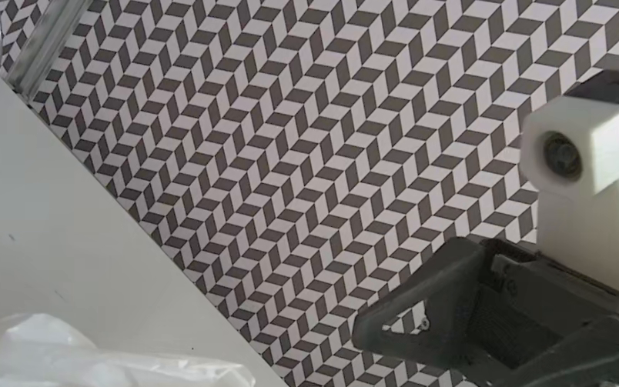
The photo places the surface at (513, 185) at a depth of 26.6 inches.
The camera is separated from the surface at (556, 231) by 10.0 inches.
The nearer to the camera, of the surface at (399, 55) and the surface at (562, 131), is the surface at (562, 131).
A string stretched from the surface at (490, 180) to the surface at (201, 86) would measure 15.2 inches.
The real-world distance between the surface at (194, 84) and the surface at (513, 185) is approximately 16.6 inches.
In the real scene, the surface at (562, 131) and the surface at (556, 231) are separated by 2.0 inches, point to point.
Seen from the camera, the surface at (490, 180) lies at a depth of 26.7 inches.
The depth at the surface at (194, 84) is 27.9 inches.
